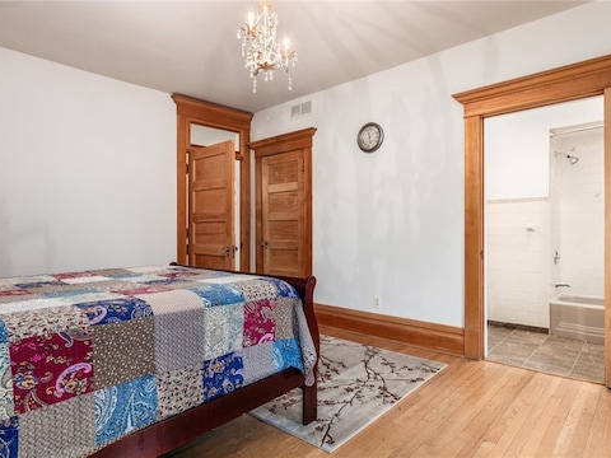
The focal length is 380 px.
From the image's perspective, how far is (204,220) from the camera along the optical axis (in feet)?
14.3

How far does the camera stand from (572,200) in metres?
4.58

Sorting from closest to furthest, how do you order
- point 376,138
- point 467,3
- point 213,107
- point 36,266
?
point 467,3 → point 36,266 → point 376,138 → point 213,107

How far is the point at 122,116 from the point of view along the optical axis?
3884 mm

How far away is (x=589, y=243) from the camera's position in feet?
14.7

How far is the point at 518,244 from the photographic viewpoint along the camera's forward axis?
4581 mm

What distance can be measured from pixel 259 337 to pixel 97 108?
3155 mm

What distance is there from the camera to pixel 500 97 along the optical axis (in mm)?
3214

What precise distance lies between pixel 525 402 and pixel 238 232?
11.8 feet

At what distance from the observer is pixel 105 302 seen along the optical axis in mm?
1416

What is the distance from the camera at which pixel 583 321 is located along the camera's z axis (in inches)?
159

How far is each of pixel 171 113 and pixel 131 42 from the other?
1.24m

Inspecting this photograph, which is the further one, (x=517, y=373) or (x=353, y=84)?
(x=353, y=84)

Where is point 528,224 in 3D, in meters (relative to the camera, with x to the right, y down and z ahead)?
(2.51, -0.05, 4.52)

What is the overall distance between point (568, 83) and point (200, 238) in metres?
3.68

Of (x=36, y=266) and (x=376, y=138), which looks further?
(x=376, y=138)

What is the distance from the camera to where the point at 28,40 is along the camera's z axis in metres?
2.98

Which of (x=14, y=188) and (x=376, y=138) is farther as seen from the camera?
(x=376, y=138)

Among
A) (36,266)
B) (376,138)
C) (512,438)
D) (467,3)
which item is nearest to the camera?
(512,438)

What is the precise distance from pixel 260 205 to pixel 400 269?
2107 mm

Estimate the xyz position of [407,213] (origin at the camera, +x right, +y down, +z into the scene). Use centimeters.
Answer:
(97, -15, 372)

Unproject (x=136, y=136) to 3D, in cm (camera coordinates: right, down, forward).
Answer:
(-183, -100, 400)

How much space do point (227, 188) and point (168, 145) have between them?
0.94 meters
